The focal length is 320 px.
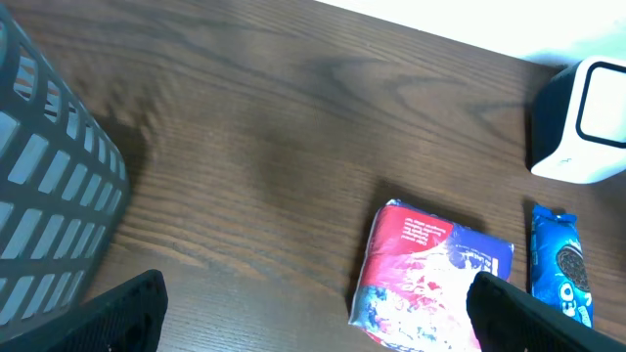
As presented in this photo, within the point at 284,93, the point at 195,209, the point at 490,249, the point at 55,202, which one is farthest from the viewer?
the point at 284,93

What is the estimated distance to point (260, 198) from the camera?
33.4cm

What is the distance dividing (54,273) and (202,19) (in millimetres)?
309

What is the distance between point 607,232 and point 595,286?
7.3 centimetres

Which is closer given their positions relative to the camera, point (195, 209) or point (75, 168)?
point (75, 168)

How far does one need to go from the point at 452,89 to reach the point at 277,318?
1.137ft

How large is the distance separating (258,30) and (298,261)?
28.0cm

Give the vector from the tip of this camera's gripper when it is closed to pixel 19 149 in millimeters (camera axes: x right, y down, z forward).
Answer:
(-151, -48, 65)

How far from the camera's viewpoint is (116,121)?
333mm

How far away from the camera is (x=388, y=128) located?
381 mm

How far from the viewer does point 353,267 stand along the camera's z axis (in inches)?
12.99

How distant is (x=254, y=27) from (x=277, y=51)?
42 millimetres

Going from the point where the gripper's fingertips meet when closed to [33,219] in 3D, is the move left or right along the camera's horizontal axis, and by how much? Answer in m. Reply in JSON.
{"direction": "left", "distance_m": 0.169}

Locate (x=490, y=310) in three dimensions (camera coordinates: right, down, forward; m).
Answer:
(0.047, 0.036, 0.085)

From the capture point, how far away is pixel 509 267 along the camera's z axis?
0.965 feet

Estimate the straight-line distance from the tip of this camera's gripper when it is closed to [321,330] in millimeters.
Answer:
242

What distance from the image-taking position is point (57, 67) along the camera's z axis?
1.112ft

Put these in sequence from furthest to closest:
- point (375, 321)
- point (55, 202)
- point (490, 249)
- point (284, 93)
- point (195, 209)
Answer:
point (284, 93)
point (195, 209)
point (490, 249)
point (375, 321)
point (55, 202)

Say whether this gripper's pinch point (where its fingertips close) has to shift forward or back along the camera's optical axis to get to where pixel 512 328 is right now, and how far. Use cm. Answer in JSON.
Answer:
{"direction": "back", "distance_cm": 1.9}

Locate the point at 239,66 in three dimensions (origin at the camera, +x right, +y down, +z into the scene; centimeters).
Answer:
(-9.1, -13.1, 37.3)

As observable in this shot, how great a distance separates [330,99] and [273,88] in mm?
68

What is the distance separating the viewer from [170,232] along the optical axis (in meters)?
0.312

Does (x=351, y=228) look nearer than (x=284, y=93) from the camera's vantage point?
Yes

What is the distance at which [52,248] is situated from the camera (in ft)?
0.717

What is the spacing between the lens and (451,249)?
0.937ft

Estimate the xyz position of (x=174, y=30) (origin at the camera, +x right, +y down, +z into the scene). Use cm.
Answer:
(-16.8, -17.4, 37.3)

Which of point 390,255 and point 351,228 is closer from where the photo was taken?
point 390,255
